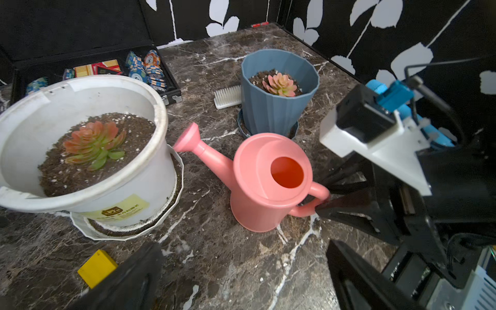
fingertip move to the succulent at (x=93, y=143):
left: 17.7 cm, up: 0.2 cm, forward: 12.4 cm
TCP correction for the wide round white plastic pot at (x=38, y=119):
left: 24.0 cm, up: 2.6 cm
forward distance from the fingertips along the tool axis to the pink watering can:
9.9 cm
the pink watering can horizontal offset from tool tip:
right: 2.7 cm
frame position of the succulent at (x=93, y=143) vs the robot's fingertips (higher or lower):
higher
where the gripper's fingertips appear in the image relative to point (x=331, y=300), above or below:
above
